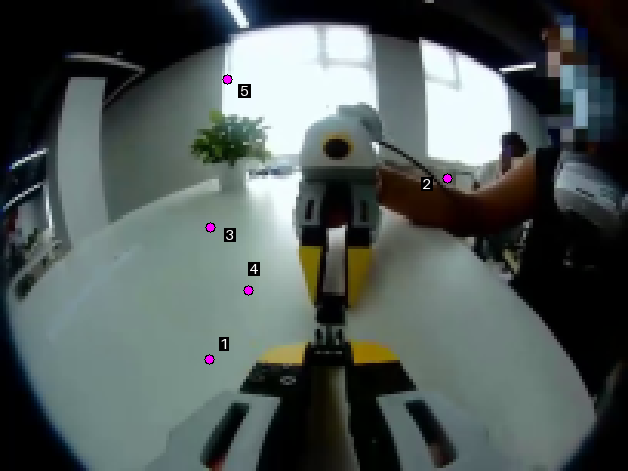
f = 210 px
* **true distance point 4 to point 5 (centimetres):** 260.8
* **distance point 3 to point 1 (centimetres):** 32.3
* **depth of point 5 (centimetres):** 160.0
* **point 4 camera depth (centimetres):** 19.7
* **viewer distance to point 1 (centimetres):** 11.9
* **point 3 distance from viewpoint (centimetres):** 37.9
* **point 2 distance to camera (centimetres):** 201.2
